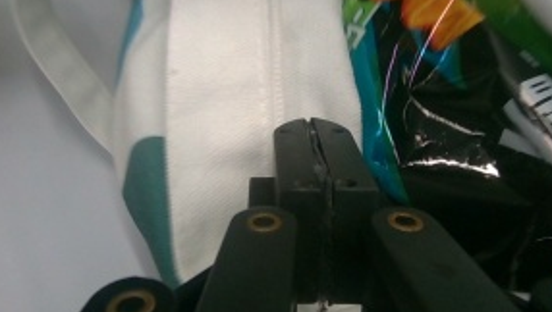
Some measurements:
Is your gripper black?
Yes, my gripper is mostly black.

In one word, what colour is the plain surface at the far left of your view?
Grey

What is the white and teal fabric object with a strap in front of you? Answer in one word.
Bag

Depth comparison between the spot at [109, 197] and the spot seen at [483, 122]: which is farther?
the spot at [109, 197]

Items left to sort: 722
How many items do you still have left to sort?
722 items

